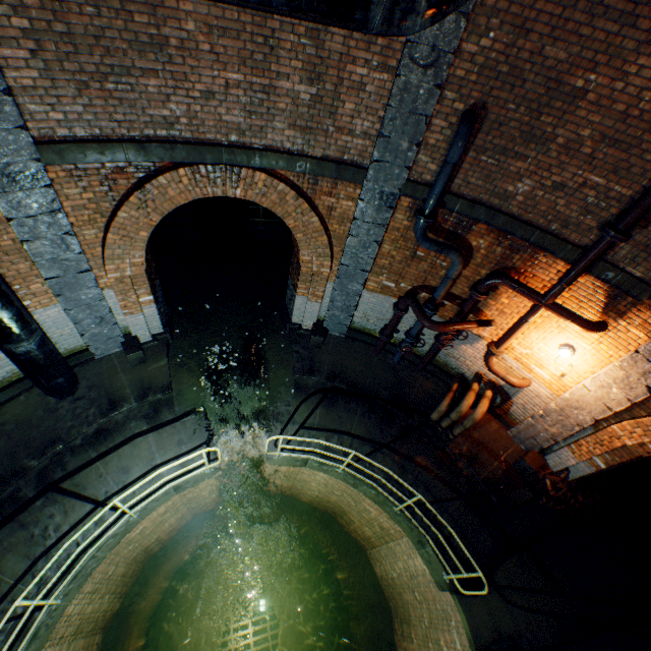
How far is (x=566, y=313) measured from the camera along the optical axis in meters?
5.71

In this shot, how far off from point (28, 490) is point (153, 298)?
415cm

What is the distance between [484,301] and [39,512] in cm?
935

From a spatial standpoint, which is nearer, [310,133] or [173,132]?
[173,132]

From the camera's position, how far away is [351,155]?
18.4 ft

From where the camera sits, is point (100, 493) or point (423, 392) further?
point (423, 392)

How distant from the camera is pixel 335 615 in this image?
13.8 meters

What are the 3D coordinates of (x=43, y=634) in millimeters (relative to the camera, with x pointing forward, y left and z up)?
(5133, 4451, -4868)

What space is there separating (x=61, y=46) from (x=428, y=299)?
23.4ft

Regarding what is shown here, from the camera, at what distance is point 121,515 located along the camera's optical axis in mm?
5969

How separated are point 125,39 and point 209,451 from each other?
691 cm

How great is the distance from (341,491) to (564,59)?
32.5 feet

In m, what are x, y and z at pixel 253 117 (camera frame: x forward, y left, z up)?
(5.05, 1.11, 3.23)

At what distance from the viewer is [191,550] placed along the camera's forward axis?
13445 millimetres

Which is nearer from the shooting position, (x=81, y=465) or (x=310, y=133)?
(x=310, y=133)

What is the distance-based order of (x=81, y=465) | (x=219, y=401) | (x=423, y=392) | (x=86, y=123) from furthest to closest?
(x=423, y=392) → (x=219, y=401) → (x=81, y=465) → (x=86, y=123)

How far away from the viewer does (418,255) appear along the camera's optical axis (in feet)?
22.4

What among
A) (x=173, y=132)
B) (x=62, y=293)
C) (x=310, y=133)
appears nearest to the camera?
(x=173, y=132)

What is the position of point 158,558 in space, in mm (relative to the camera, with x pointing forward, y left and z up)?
(10297, 5293, -7385)

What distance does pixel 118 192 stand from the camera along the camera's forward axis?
5.26 meters

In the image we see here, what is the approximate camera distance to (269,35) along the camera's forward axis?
4.33 meters

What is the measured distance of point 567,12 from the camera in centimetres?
393

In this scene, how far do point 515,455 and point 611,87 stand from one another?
23.9ft
